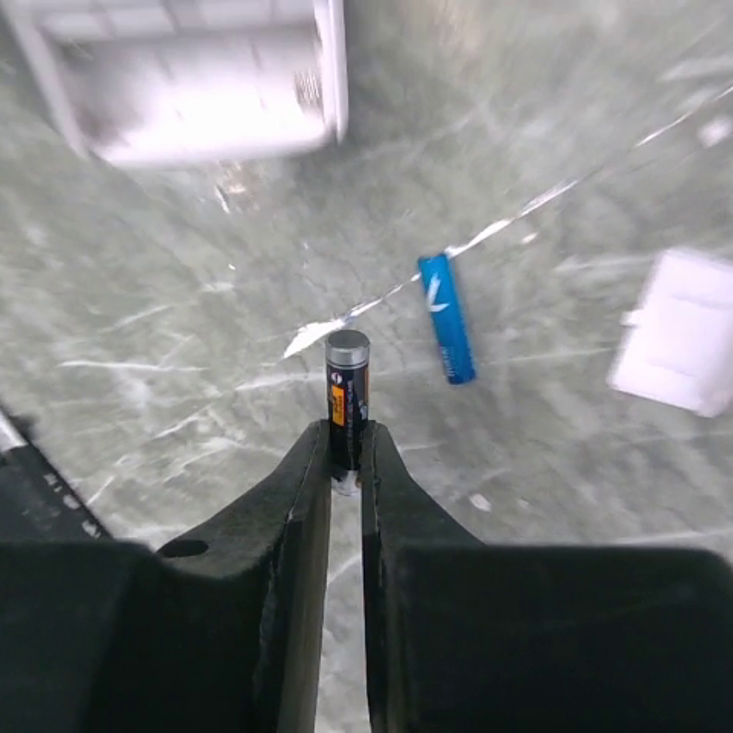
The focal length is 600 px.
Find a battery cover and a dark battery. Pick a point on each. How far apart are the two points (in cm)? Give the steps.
Battery cover: at (701, 319), depth ≈ 19.5 cm
Dark battery: at (348, 347), depth ≈ 12.9 cm
Difference in the image plane ≈ 11.4 cm
Depth difference = 19.5 - 12.9 = 6.6 cm
Straight-line distance = √(difference in the image plane² + depth difference²) = √(11.4² + 6.6²) = 13.2 cm
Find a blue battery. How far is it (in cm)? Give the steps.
Pixel: (437, 271)
Edge pixels: (432, 257), (464, 383)
Size in pixels = √((464 - 432)² + (383 - 257)²) = 130 px
Physical size ≈ 4.2 cm
Depth = focal length · physical size / size in pixels = 600 · 4.2 / 130 = 19.4 cm
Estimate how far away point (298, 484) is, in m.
0.101
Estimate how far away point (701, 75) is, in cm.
17.3
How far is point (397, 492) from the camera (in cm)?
9.7
